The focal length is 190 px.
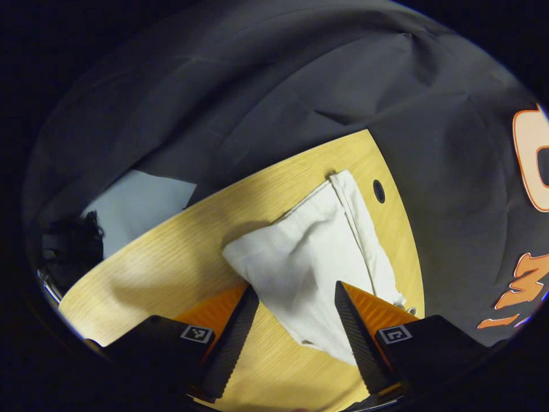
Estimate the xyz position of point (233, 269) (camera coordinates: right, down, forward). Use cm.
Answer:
(-3.7, 6.2, 14.6)

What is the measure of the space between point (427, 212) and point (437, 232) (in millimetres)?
99

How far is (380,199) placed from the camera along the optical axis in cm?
36.5

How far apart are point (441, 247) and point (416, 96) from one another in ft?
1.889

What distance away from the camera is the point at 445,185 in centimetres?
36.3

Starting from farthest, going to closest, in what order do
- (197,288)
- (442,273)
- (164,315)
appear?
(442,273), (197,288), (164,315)

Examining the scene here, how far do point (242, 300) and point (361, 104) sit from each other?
0.496m

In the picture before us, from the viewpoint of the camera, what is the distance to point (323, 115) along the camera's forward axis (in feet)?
1.319

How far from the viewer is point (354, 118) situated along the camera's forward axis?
1.301ft

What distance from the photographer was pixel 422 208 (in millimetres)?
463

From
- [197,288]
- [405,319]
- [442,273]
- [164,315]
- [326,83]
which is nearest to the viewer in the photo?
[405,319]

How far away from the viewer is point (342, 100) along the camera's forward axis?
0.351 metres

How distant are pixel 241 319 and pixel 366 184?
1.168 ft

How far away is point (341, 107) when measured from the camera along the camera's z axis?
370 millimetres

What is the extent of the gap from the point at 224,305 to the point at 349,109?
0.495 metres

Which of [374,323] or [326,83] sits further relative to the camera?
[326,83]

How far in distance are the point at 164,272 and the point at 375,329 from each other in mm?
143

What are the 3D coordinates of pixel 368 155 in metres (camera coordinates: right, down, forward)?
(0.227, -0.144, 0.392)

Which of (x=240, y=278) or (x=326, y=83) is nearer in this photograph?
(x=240, y=278)

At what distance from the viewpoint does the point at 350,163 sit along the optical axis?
1.060 feet

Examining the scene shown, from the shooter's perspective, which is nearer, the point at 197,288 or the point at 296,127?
the point at 197,288

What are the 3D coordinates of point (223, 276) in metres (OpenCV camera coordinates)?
(-0.044, 0.066, 0.140)

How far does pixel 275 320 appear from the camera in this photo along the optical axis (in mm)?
151
